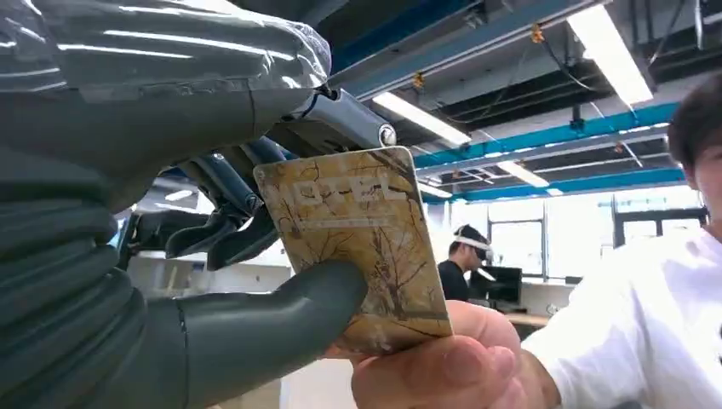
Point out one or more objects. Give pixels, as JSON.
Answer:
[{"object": "brown marbled card", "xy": [353, 244]}]

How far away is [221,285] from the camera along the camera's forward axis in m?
0.977
